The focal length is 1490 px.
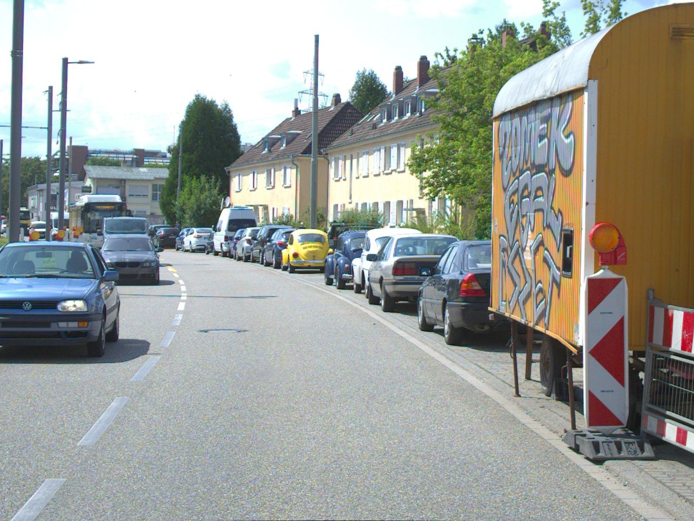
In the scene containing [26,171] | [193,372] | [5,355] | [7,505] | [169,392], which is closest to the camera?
[7,505]

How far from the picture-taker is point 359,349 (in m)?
18.7

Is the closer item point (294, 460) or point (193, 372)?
point (294, 460)

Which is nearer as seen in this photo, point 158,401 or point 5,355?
point 158,401

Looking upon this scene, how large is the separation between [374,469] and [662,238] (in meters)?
2.58

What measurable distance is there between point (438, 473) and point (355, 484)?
2.36 ft

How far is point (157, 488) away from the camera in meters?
8.79

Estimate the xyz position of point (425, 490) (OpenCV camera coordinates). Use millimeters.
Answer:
(461, 1347, 8767)

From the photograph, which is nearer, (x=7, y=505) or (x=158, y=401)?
(x=7, y=505)

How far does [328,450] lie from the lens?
10.4 m

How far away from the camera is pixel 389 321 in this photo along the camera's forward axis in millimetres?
24030

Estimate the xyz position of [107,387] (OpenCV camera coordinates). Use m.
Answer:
(-2.28, 1.20, 14.14)

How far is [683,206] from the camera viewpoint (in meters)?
10.2

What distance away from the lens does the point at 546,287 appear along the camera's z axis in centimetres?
1196

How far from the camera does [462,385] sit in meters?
14.5

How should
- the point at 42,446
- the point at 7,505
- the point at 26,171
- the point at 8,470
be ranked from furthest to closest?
the point at 26,171
the point at 42,446
the point at 8,470
the point at 7,505

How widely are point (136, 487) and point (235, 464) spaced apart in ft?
3.20

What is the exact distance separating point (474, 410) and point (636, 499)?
4.04 metres

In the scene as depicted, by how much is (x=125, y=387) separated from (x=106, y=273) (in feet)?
15.3

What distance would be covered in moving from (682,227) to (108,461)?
418 cm

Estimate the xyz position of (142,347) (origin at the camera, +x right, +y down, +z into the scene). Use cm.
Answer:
(-258, 110, 1880)

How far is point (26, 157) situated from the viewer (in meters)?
37.2

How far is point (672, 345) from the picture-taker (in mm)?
9943
